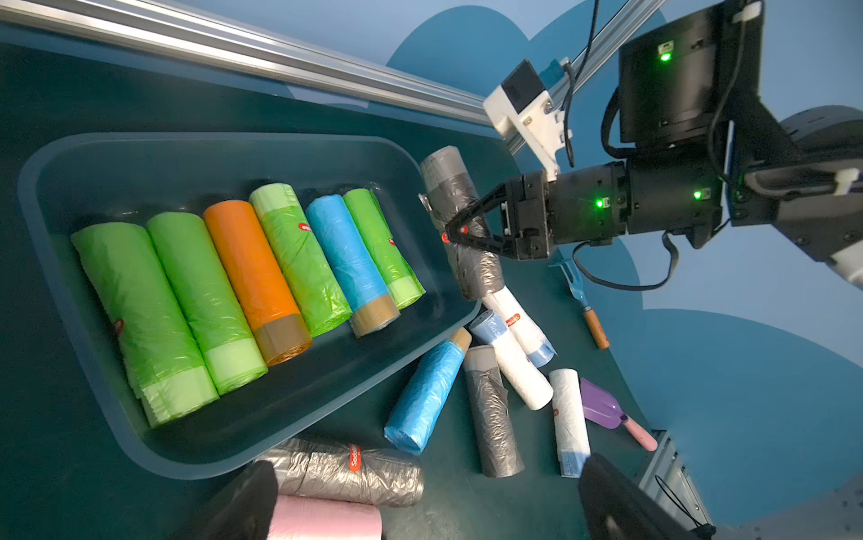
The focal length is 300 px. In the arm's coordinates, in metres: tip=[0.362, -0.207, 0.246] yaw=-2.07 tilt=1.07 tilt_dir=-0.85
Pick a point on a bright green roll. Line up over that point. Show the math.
Bright green roll: pixel (322, 302)
Where the gripper would land: (297, 464)
Offset right in the image ≈ -0.006 m (measured in the arm's xy plane; from this camera angle, the point appears right of the landing spot)
Offset up in the image ≈ 0.123 m
Image right, in the arm's axes = (cos(yaw), sin(yaw)) = (cos(-2.07), sin(-2.07)) = (-0.479, -0.878)
Image up, in the arm's axes = (-sin(yaw), cos(yaw)) = (0.878, -0.479)
Move = offset right * image right + offset up * image up = -0.006 * (-0.479, -0.878) + 0.123 * (0.878, -0.479) = (0.111, -0.054) m
Goal = tip + move = (0.362, -0.207) + (0.111, -0.054) = (0.473, -0.261) m
Distance to move = sqrt(0.111^2 + (-0.054)^2) = 0.123 m
Lined up before moving (within 0.02 m)? 0.123 >= 0.02, so no
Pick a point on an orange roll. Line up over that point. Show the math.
Orange roll: pixel (265, 297)
Where the gripper would land: (297, 464)
Offset right in the image ≈ -0.053 m
Offset up in the image ≈ 0.119 m
Image right, in the arm's axes = (cos(yaw), sin(yaw)) = (cos(-2.07), sin(-2.07)) = (-0.479, -0.878)
Image up, in the arm's axes = (-sin(yaw), cos(yaw)) = (0.878, -0.479)
Move = offset right * image right + offset up * image up = -0.053 * (-0.479, -0.878) + 0.119 * (0.878, -0.479) = (0.130, -0.010) m
Goal = tip + move = (0.362, -0.207) + (0.130, -0.010) = (0.492, -0.217) m
Distance to move = sqrt(0.130^2 + (-0.010)^2) = 0.130 m
Lined up before moving (within 0.02 m)? 0.130 >= 0.02, so no
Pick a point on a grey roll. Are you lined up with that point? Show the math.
Grey roll: pixel (501, 462)
Where the gripper would land: (297, 464)
Offset right in the image ≈ 0.229 m
Offset up in the image ≈ 0.003 m
Image right, in the arm's axes = (cos(yaw), sin(yaw)) = (cos(-2.07), sin(-2.07)) = (-0.479, -0.878)
Image up, in the arm's axes = (-sin(yaw), cos(yaw)) = (0.878, -0.479)
Move = offset right * image right + offset up * image up = 0.229 * (-0.479, -0.878) + 0.003 * (0.878, -0.479) = (-0.107, -0.202) m
Goal = tip + move = (0.362, -0.207) + (-0.107, -0.202) = (0.255, -0.409) m
Distance to move = sqrt((-0.107)^2 + (-0.202)^2) = 0.229 m
Lined up (within 0.02 m)? 0.229 >= 0.02, so no
